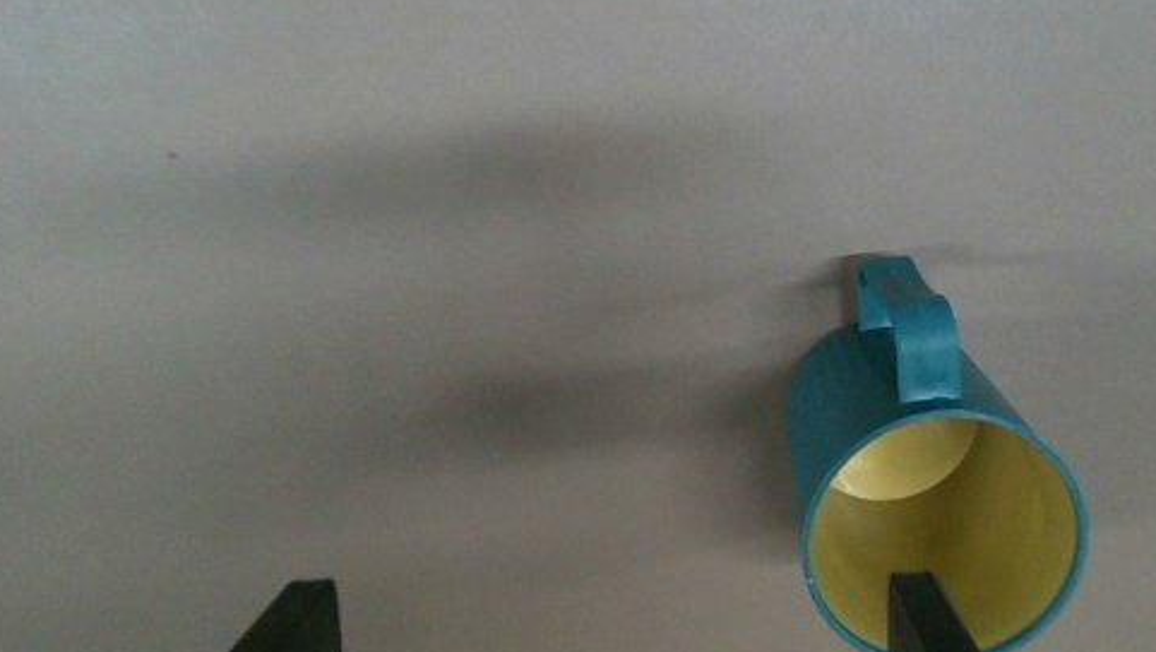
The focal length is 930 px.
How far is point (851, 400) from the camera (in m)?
0.283
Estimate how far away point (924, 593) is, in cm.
13.9
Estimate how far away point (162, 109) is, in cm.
33.2
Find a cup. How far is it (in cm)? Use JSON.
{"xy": [919, 467], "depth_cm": 34.8}
